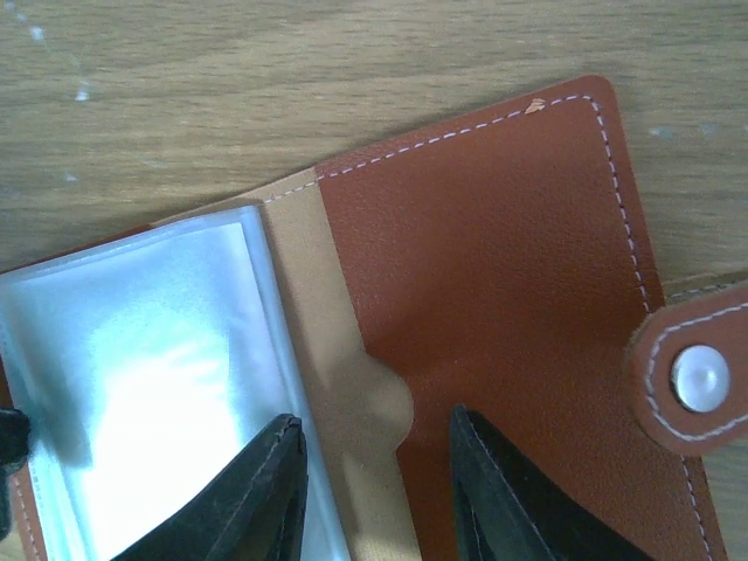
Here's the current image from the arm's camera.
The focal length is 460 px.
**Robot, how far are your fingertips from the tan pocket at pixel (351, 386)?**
1.4 centimeters

